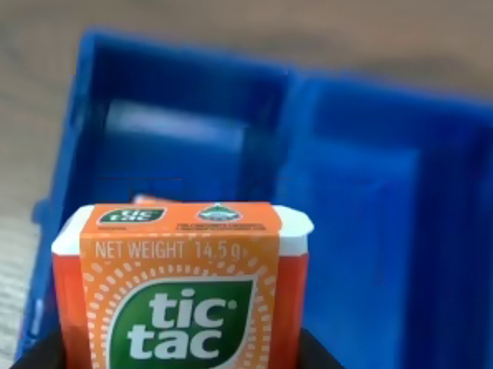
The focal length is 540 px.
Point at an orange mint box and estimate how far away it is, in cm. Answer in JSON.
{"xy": [179, 275], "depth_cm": 7.7}
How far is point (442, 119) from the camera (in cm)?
26.8
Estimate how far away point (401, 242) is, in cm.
31.4
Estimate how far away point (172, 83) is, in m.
0.280
